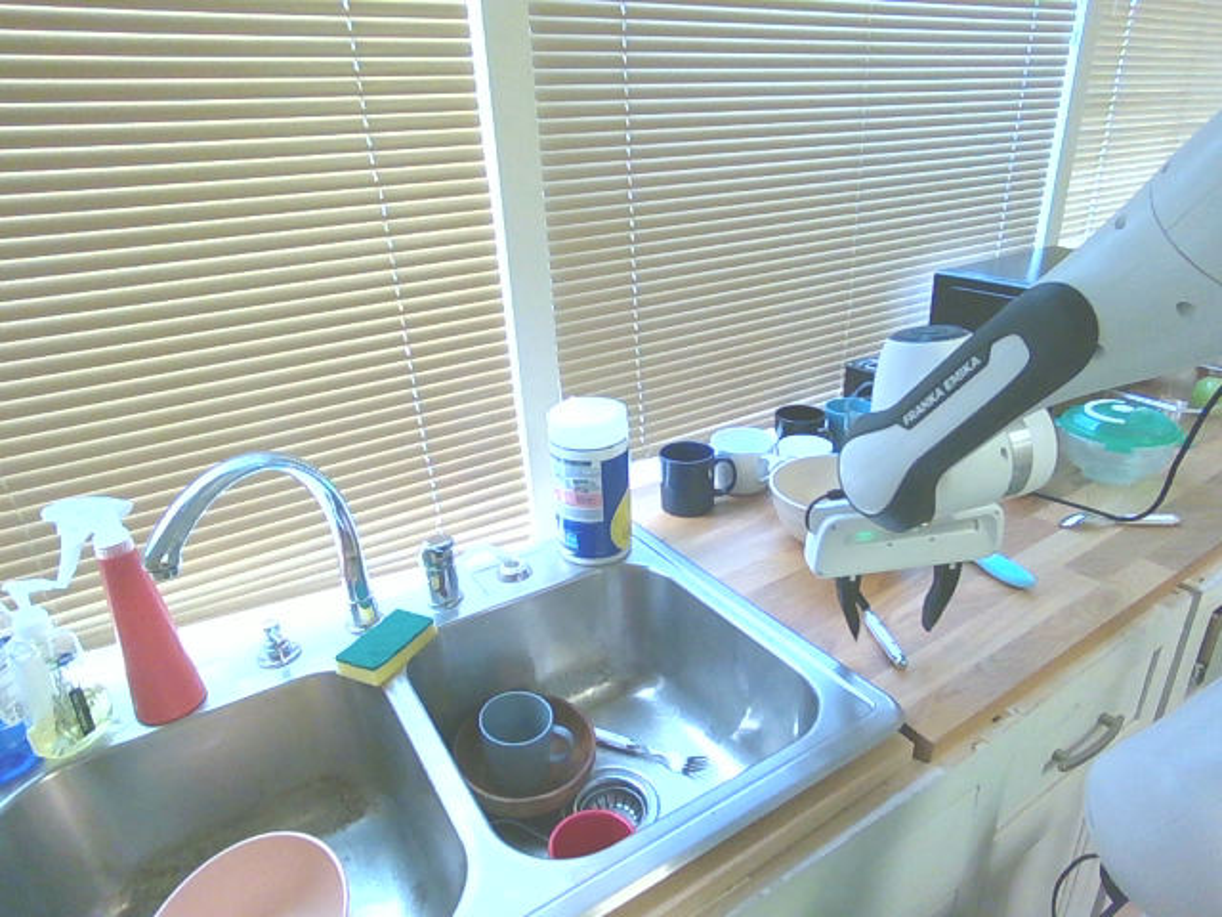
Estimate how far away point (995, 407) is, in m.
0.490
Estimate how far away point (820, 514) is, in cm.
75.9
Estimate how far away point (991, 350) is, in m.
0.486
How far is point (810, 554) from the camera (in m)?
0.771
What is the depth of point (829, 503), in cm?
75.4
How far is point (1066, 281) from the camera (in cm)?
45.2
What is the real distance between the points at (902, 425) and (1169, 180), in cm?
21.6
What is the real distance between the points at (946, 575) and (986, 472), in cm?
24.6
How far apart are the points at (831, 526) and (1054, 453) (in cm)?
21.2
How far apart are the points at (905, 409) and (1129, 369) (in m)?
0.144
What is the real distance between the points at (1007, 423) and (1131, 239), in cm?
12.6
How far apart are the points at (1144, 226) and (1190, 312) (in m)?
0.054
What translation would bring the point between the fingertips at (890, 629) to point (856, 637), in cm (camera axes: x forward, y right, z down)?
-1.3, -4.3, 0.5
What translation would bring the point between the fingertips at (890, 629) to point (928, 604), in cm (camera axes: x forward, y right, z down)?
-1.2, 3.8, -3.0
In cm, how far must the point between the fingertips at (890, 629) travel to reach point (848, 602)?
7.8
